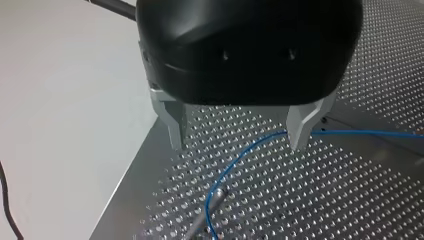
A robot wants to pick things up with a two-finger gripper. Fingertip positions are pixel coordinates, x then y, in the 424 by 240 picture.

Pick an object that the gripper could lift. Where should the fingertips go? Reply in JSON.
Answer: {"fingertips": [[194, 195], [227, 217]]}

